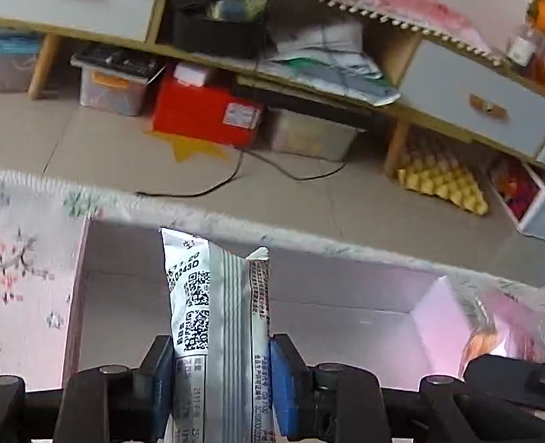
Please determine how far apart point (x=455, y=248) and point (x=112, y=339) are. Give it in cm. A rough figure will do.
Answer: 100 cm
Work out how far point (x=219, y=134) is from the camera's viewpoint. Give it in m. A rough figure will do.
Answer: 1.07 m
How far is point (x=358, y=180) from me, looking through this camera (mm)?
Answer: 1170 mm
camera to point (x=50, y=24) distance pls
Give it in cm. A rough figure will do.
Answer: 87 cm
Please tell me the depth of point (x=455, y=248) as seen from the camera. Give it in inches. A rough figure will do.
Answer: 44 in
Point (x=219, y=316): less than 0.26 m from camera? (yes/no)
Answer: yes
